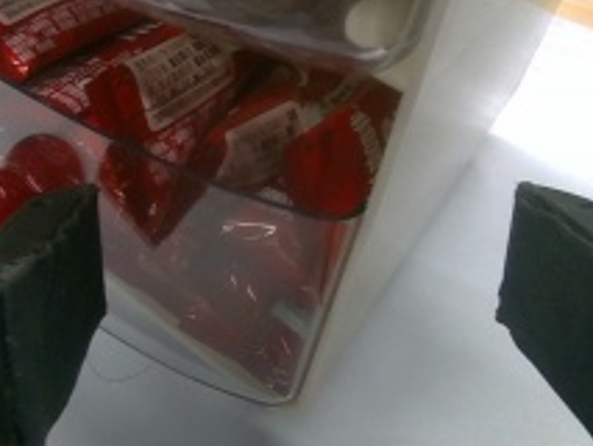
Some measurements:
* **Euclidean distance the surface at (547, 71) to the surface at (126, 358) (centimeters):** 22.7
* **the surface at (405, 400) camera depth (centimeters):** 15.9
* **depth to the surface at (126, 358) (centimeters):** 15.3
* **farther-by the surface at (277, 216) vs the surface at (37, 246) (centimeters):** 2.2
